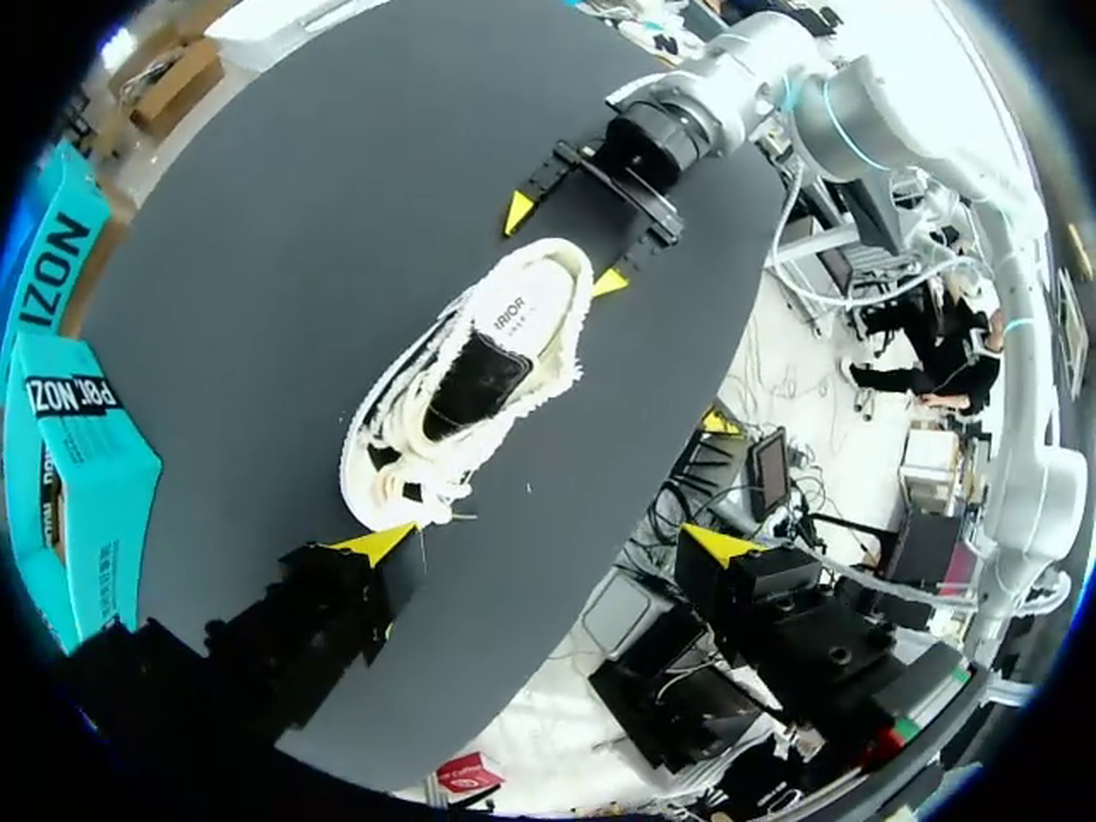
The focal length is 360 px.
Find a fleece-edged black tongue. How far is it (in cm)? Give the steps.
Pixel: (485, 375)
Edges: (444, 377), (497, 410)
Apparent size = √((497 − 444)² + (410 − 377)²) = 62 px
Physical size ≈ 3.6 cm
Distance = focal length × physical size / apparent size = 360 × 3.6 / 62 = 20.9 cm
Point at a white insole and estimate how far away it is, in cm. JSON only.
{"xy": [523, 312], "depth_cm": 27.2}
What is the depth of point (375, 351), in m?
0.26
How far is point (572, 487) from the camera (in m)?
0.32
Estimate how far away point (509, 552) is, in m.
0.30
